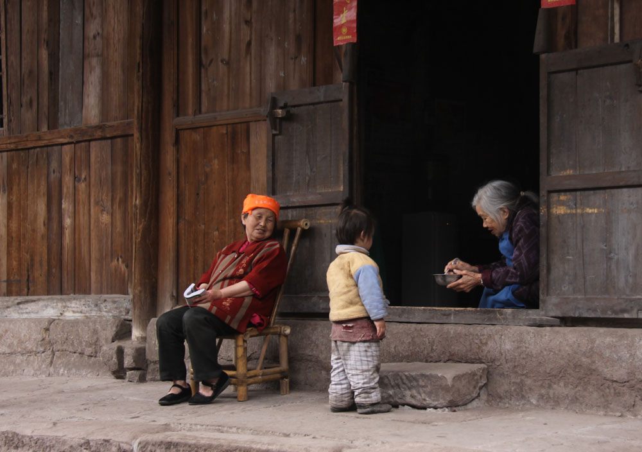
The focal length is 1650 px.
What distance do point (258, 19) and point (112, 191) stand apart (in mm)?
2231

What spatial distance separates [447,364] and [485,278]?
30.0 inches

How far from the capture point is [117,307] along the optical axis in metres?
12.7

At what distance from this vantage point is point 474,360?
362 inches

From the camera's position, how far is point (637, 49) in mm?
8234

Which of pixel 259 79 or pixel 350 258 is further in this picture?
pixel 259 79

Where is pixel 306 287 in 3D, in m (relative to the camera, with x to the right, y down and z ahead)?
(-0.09, 0.39, 10.65)

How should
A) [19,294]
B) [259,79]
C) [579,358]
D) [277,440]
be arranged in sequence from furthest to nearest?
[19,294] > [259,79] > [579,358] > [277,440]

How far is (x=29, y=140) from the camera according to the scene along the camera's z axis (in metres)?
13.9

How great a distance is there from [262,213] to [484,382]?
6.46 feet

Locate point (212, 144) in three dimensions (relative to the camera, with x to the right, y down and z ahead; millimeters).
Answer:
(-765, -579, 11695)

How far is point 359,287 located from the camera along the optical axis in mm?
8437

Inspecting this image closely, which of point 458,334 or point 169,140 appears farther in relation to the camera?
point 169,140

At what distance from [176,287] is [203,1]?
2.08 metres

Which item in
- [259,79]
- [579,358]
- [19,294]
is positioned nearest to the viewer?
[579,358]

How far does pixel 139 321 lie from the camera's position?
12187 mm

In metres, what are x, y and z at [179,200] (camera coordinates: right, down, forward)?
(-1.03, -0.18, 12.04)

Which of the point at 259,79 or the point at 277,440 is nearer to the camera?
the point at 277,440

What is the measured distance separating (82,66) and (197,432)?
20.6ft

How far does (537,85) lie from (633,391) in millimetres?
9322

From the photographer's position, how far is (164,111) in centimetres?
1222

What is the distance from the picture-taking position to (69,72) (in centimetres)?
1361

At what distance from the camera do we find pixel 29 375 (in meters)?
13.1
